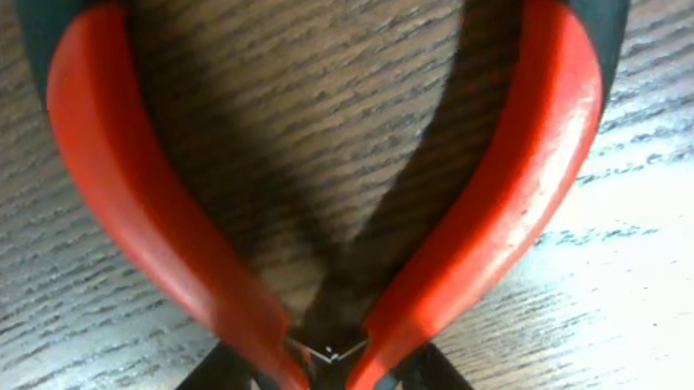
Q: Give me the depth of the red-handled pliers at (153, 201). Tell me briefly.
A: 68mm.
Q: Give me the depth of the spot at (671, 233). Tell me briefly.
A: 87mm.
Q: Give me the depth of the spot at (370, 181). Tell me briefly.
A: 80mm.
Q: Give me the depth of the spot at (291, 65). Tell me briefly.
A: 71mm.
Q: Give me the depth of the spot at (580, 374). Tell me briefly.
A: 102mm.
Q: Give me the depth of the spot at (181, 59). Tell me briefly.
A: 70mm.
Q: Estimate the distance that separates the red-handled pliers at (153, 201) and the spot at (370, 181). Tell me briefly.
A: Best guess: 34mm.
